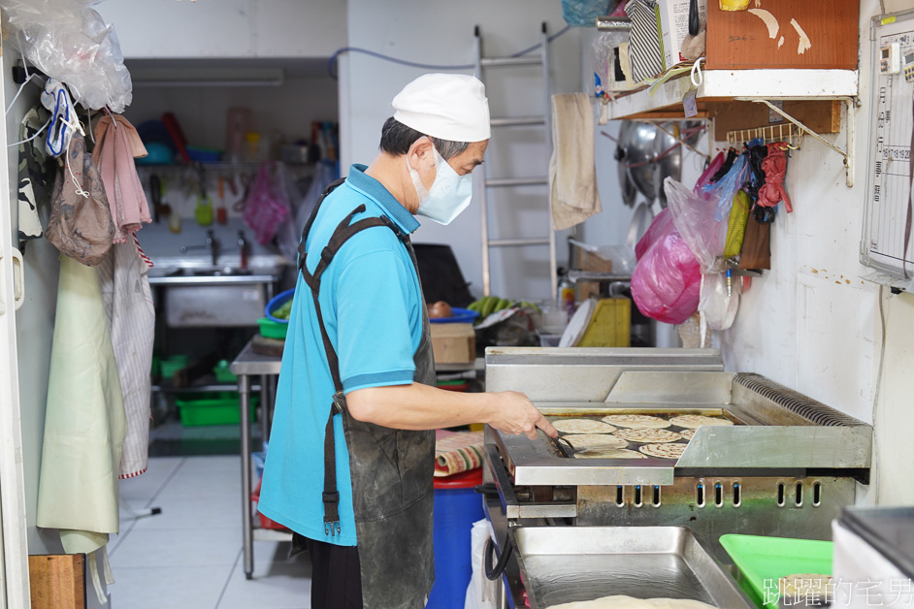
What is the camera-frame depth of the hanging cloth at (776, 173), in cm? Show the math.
Edges: (782, 141), (787, 212)
Real size across the line of sight ≈ 16.0 cm
Apparent size = √((787 - 782)² + (212 - 141)²) = 71 px
Focal length ≈ 840 px
Depth = focal length × real size / apparent size = 840 × 16.0 / 71 = 189.3 cm
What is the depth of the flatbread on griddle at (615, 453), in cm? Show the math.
Edges: (573, 455), (645, 455)
Real size across the line of sight ≈ 14.3 cm
Apparent size = 645 - 573 = 72 px
Depth = focal length × real size / apparent size = 840 × 14.3 / 72 = 166.8 cm
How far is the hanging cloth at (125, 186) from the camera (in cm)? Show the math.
Edges: (109, 114), (137, 231)
Real size across the line of sight ≈ 31.5 cm
Apparent size = √((137 - 109)² + (231 - 114)²) = 120 px
Depth = focal length × real size / apparent size = 840 × 31.5 / 120 = 220.5 cm
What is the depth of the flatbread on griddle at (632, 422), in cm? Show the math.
Edges: (604, 421), (669, 421)
Real size across the line of sight ≈ 15.1 cm
Apparent size = 669 - 604 = 65 px
Depth = focal length × real size / apparent size = 840 × 15.1 / 65 = 195.1 cm
